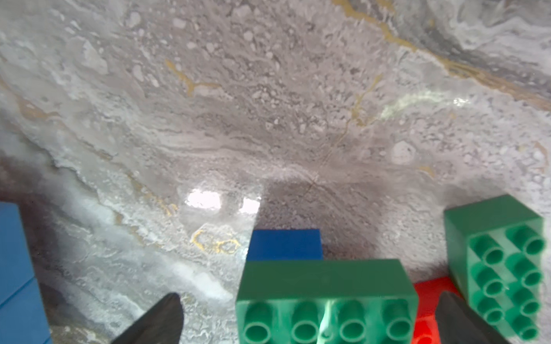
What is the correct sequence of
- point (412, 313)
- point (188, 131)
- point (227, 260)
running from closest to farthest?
point (412, 313) → point (188, 131) → point (227, 260)

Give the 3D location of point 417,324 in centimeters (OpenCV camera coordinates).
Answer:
(6.7, 6.7, 12.0)

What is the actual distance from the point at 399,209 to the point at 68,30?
14.6cm

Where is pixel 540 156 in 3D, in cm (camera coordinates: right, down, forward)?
(11.8, -0.6, 10.3)

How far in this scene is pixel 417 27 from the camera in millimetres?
89

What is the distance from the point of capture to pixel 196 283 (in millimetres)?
143

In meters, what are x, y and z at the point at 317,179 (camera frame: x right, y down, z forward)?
(0.019, 0.003, 0.116)

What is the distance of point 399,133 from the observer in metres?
0.105

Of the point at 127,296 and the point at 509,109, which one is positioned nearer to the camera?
the point at 509,109

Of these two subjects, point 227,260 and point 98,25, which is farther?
point 227,260

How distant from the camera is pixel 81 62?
0.105m

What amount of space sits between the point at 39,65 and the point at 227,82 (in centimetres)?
6.8

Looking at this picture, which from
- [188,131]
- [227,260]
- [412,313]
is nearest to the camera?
[412,313]

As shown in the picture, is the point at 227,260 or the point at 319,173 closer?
the point at 319,173

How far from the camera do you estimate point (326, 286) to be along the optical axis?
9.6 cm

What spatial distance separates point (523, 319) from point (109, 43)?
0.207 m

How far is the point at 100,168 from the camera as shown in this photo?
0.121 meters

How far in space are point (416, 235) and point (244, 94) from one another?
0.101m

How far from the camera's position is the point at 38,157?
0.121 m

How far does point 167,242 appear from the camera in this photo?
0.134 metres

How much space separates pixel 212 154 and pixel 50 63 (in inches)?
2.53

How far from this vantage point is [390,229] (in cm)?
12.3

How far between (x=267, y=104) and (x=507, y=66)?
0.313ft
